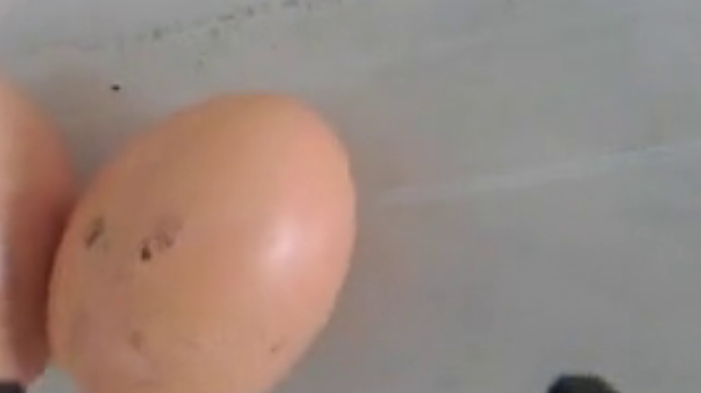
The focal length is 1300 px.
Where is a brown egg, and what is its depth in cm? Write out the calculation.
Position in the image: (201, 259)
Edge pixels: (80, 386), (334, 132)
Span in pixels = √((334 − 80)² + (386 − 132)²) = 359 px
Actual span ≈ 5.2 cm
Distance from the camera = focal length × actual span / span in pixels = 1300 × 5.2 / 359 = 18.8 cm
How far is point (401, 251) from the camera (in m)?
0.216
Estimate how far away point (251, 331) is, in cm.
18.0
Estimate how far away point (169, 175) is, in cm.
17.9
